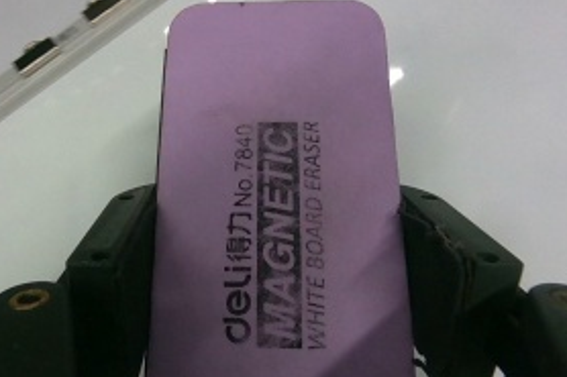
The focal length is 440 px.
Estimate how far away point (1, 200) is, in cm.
15.8
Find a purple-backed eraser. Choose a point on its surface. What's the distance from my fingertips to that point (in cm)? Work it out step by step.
Where the fingertips would meet: at (268, 233), depth ≈ 11.4 cm
Purple-backed eraser: at (280, 369), depth ≈ 7.6 cm
Forward = object depth − fingertip depth = 7.6 − 11.4 = -3.8 cm
Right of the fingertips ≈ -0.1 cm
Down from the fingertips ≈ 2.1 cm
Total distance = √(forward² + right² + down²) = √((-3.8)² + (-0.1)² + 2.1²) = 4.3 cm
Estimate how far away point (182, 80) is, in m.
0.09
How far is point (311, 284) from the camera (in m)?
0.08
